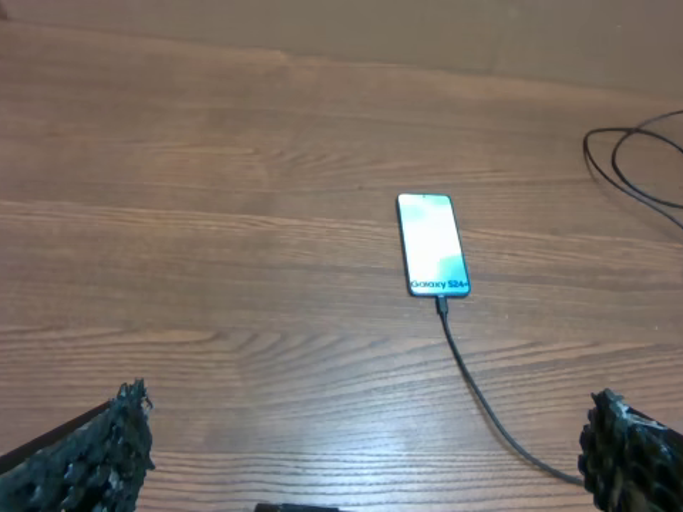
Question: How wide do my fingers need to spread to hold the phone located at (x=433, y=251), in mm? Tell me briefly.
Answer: The width across the phone located at (x=433, y=251) works out to 77 mm.

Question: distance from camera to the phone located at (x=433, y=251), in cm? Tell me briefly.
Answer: Looking through the camera, the phone located at (x=433, y=251) is about 58.0 cm away.

